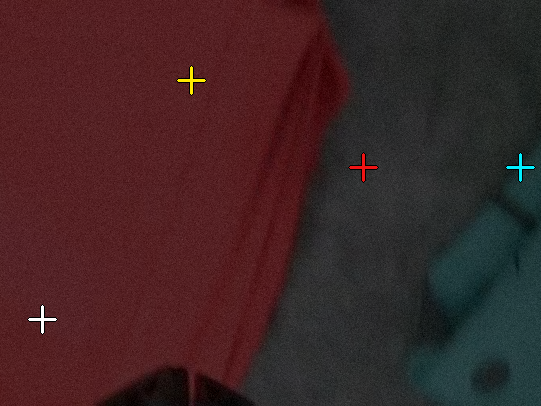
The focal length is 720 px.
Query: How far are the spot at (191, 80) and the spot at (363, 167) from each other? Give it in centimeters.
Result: 5.4 cm
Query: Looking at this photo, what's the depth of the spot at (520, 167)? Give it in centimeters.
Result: 20.7 cm
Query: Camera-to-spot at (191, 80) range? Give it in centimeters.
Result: 19.6 cm
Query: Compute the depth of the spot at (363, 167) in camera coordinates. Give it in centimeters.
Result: 20.9 cm
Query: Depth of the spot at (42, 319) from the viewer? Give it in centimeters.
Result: 20.5 cm
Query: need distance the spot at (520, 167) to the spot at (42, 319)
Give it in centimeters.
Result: 14.3 cm
